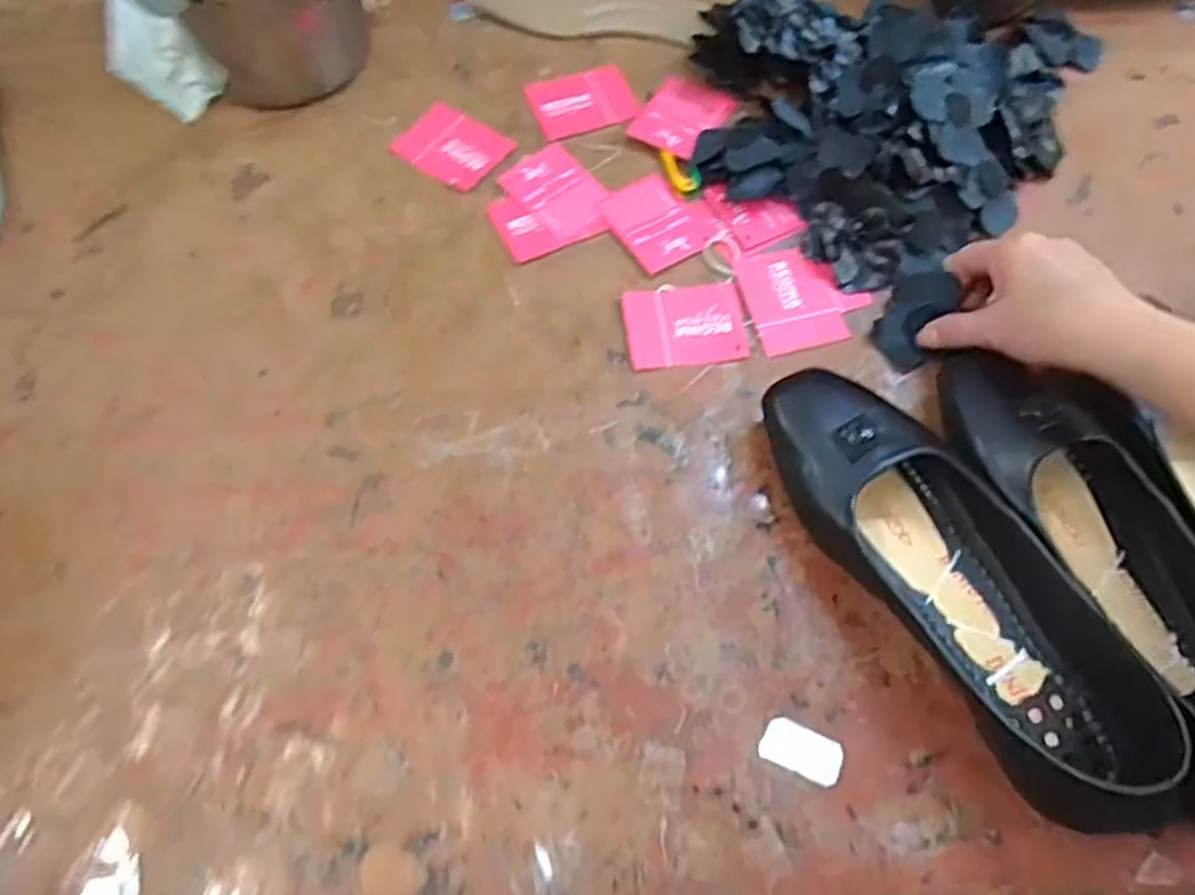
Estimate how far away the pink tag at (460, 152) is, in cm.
59.0
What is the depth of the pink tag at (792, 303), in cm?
53.3
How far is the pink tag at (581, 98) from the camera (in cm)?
60.5
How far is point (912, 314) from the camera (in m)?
0.503
